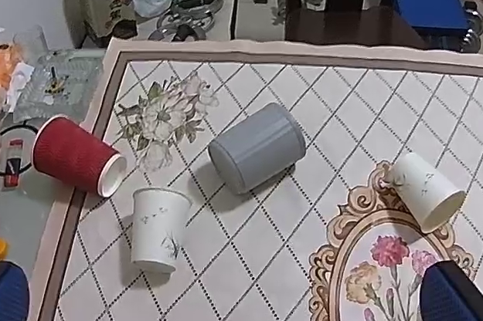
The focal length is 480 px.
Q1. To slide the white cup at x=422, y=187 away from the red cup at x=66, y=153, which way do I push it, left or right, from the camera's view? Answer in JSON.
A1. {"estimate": "right"}

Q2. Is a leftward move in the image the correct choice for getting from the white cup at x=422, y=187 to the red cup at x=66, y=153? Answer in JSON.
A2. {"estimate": "yes"}

